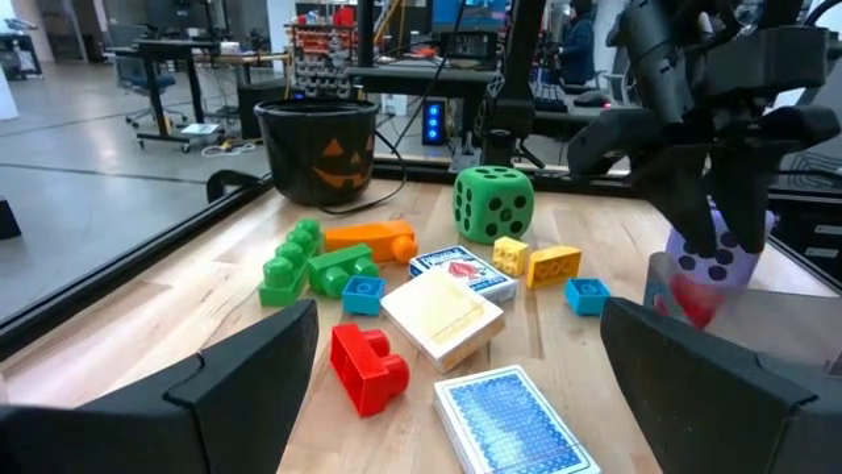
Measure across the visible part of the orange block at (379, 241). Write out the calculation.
True size ~ 9.7 cm
Edge pixels: (325, 241), (413, 241)
Size in the image = 413 - 325 = 88 px
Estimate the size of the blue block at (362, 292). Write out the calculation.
True size ~ 3.6 cm
Edge pixels: (360, 314), (365, 276)
Size in the image = sqrt((365 - 360)**2 + (314 - 276)**2) = 38 px
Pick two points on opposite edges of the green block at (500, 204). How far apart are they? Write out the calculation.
True size ~ 10.2 cm
Edge pixels: (453, 204), (533, 204)
Size in the image = 533 - 453 = 80 px
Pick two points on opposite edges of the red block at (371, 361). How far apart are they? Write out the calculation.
True size ~ 4.1 cm
Edge pixels: (339, 379), (389, 352)
Size in the image = sqrt((389 - 339)**2 + (379 - 352)**2) = 57 px
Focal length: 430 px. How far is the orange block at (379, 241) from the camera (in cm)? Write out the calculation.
Depth = focal length * true size / size in the image = 430 * 9.7 / 88 = 47.4 cm
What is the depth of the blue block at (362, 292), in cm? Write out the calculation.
Depth = focal length * true size / size in the image = 430 * 3.6 / 38 = 40.7 cm
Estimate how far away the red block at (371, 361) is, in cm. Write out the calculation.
Depth = focal length * true size / size in the image = 430 * 4.1 / 57 = 30.9 cm
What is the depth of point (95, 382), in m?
0.306
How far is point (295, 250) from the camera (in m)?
0.423
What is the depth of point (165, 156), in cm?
374.2
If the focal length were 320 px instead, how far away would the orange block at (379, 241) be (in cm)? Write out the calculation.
Depth = focal length * true size / size in the image = 320 * 9.7 / 88 = 35.3 cm
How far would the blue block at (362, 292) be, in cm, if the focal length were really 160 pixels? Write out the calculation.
Depth = focal length * true size / size in the image = 160 * 3.6 / 38 = 15.2 cm
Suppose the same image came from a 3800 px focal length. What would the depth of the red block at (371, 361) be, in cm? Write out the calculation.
Depth = focal length * true size / size in the image = 3800 * 4.1 / 57 = 273.3 cm
